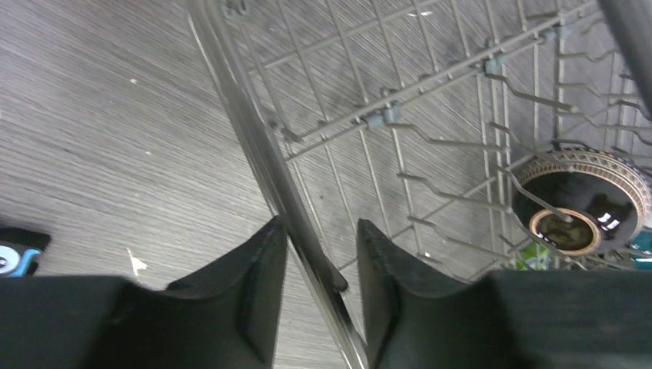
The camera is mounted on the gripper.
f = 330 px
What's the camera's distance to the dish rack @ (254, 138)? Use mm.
113 millimeters

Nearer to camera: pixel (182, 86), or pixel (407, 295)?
pixel (407, 295)

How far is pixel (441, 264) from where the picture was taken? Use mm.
382 millimeters

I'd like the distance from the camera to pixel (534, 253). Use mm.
439 millimeters

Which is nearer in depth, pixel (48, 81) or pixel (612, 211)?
pixel (48, 81)

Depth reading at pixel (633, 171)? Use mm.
288 millimeters

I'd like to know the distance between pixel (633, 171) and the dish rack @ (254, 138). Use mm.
341 millimeters

